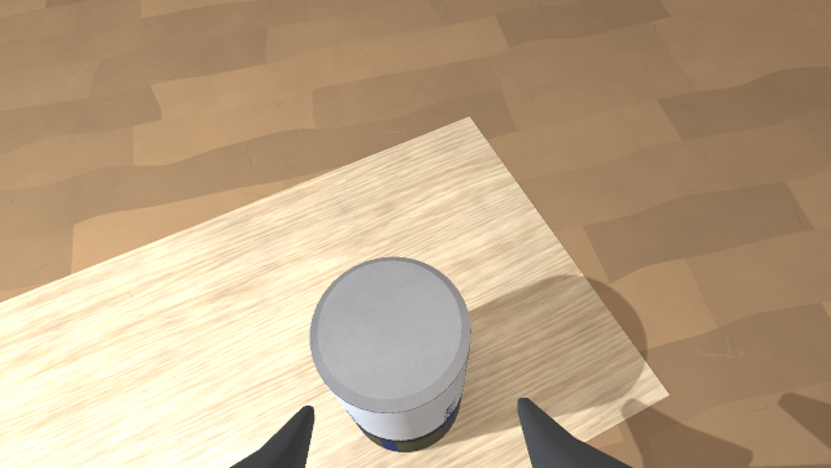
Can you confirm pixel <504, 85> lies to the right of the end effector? Yes
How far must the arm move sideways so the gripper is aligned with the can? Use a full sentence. Lining my fingers up with the can takes a sideways move of 0.8cm to the left.
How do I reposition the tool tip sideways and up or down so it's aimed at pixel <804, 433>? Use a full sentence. Along its own axes, the gripper should go toward pixel <804, 433> by 22.4cm to the right and 10.3cm down.
